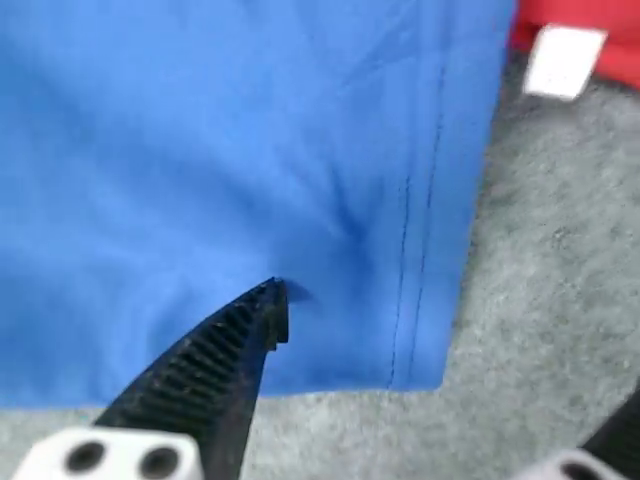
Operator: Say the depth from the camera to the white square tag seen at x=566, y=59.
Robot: 11.1 centimeters
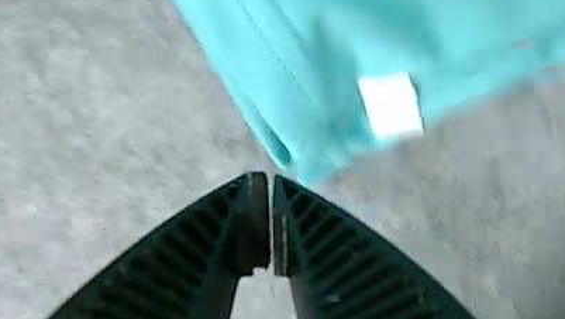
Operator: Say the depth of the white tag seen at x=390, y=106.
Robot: 18.7 centimeters
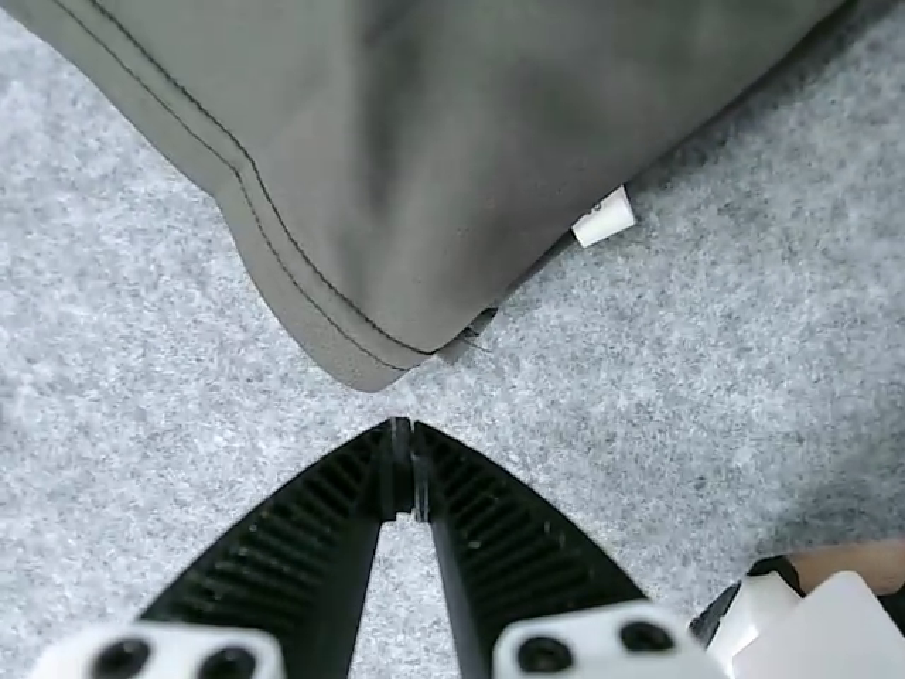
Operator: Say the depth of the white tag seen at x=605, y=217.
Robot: 15.7 centimeters
